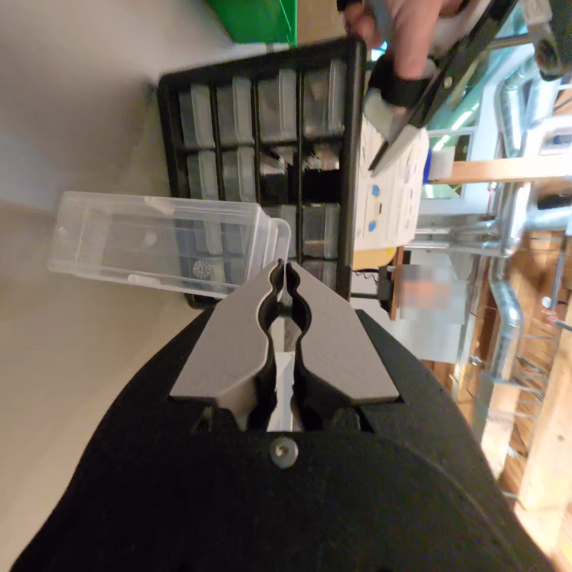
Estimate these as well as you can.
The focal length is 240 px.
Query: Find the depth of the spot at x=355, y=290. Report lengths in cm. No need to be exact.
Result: It's about 453 cm away.
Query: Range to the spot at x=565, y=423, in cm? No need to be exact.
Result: 260 cm from the camera.
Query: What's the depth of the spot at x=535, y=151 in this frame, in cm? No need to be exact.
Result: The camera is 235 cm from the spot at x=535, y=151.
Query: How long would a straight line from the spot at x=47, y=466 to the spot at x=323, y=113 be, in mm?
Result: Approximately 376 mm.
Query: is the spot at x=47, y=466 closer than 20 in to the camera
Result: yep
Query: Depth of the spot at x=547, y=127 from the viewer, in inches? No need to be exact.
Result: Close to 90 in.
